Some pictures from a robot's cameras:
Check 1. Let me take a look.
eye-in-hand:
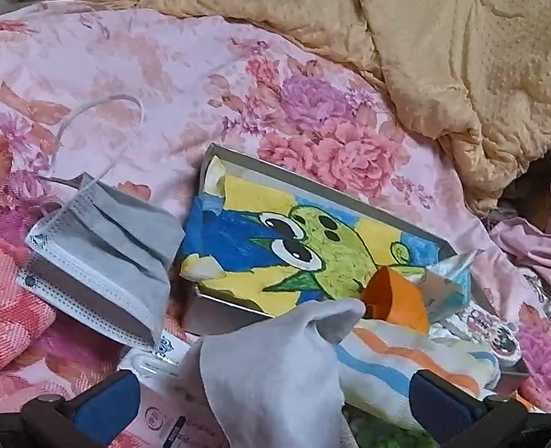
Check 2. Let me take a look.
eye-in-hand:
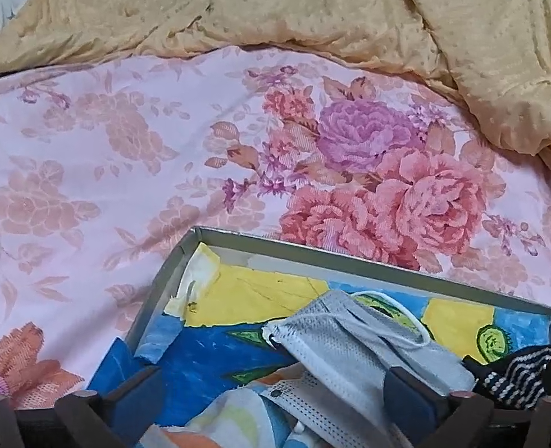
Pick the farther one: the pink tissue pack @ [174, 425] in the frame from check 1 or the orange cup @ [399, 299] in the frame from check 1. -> The orange cup
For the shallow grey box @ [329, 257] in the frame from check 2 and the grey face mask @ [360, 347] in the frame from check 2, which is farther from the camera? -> The shallow grey box
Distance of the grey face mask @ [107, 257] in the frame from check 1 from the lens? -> 19.5 cm
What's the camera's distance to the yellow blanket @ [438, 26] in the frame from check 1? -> 83.1 cm
